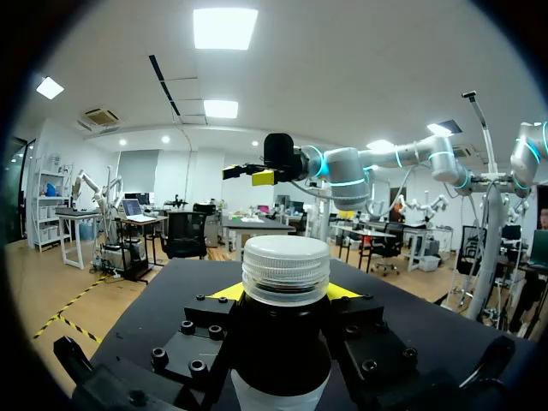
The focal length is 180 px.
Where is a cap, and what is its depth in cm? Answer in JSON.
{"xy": [287, 268], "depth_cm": 6.9}
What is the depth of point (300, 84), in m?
1.651
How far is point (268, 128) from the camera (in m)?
2.822
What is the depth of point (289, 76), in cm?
152.9
